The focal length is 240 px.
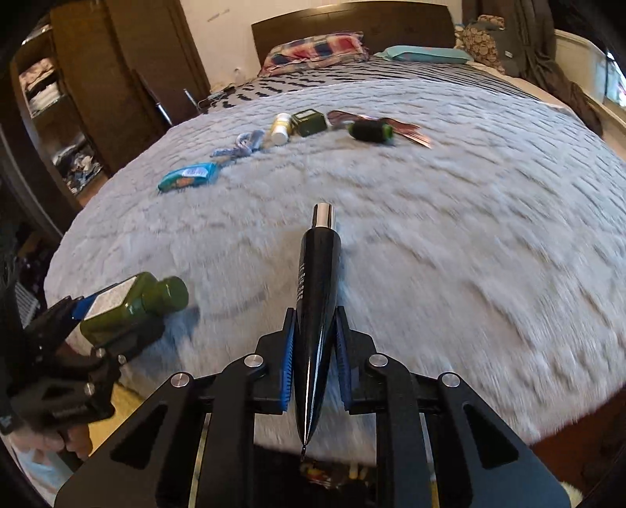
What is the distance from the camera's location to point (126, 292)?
118 millimetres

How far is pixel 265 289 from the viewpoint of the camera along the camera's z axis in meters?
0.15

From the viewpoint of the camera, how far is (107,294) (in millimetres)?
126

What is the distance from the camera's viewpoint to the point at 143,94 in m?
0.98

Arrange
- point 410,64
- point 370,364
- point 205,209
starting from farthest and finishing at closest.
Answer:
point 410,64 > point 205,209 > point 370,364

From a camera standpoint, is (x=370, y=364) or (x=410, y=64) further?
(x=410, y=64)

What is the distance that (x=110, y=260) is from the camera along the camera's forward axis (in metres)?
0.22

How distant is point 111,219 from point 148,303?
12.96 inches

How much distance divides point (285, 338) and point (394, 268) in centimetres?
7.7

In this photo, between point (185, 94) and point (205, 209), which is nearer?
point (205, 209)

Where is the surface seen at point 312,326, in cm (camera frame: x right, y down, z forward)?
(0.0, 3.0, 10.2)

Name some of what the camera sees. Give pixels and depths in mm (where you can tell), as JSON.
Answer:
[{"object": "dark wardrobe", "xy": [98, 90]}, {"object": "black tube", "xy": [317, 289], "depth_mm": 114}]

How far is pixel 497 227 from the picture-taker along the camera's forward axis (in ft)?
0.42

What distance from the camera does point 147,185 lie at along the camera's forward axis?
1.148 feet

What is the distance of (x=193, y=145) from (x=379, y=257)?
46.8cm

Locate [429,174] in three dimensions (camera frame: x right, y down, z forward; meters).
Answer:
(0.102, -0.071, 0.183)

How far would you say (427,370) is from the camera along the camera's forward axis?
9.8 centimetres

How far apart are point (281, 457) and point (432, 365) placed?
0.283 ft
